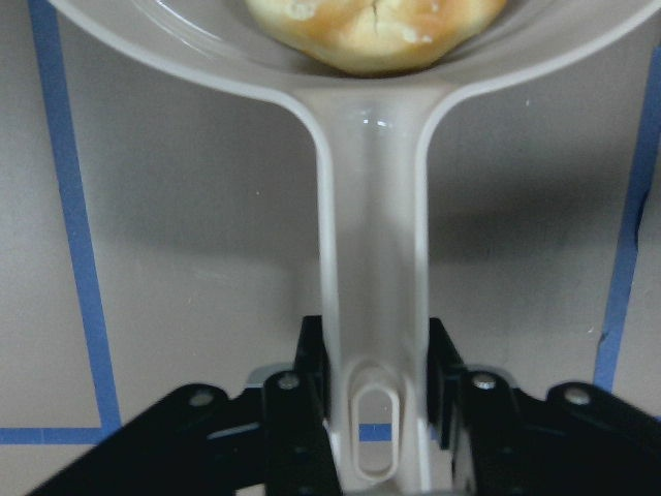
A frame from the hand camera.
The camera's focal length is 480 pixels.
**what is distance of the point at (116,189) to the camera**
~20.6 cm.

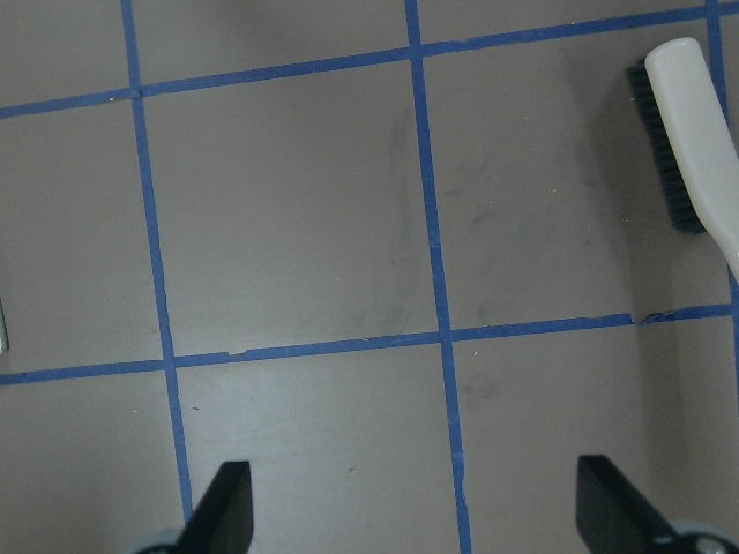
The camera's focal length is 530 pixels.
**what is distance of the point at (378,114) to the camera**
~44.6 cm.

